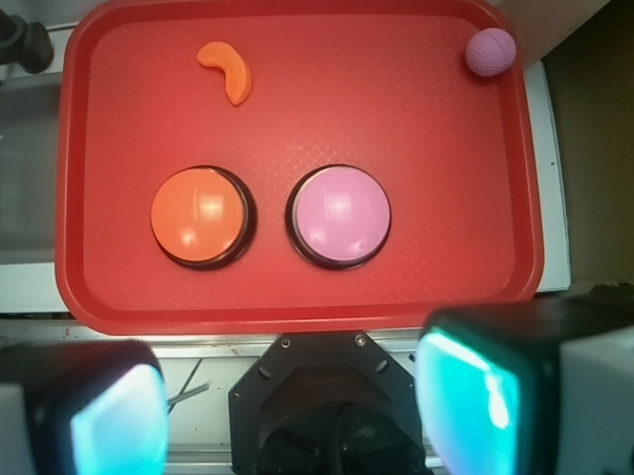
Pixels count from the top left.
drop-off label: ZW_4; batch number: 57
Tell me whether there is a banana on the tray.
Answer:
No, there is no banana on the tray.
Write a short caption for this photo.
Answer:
Two dome buttons and small items on a tray
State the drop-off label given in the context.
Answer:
The drop-off label is ZW_4.
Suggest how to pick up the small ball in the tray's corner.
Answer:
Grip gently so it doesn't roll
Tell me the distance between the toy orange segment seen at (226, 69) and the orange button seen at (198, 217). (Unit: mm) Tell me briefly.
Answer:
About 136 mm.
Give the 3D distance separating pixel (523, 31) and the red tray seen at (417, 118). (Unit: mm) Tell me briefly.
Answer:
It comes to 129 mm.
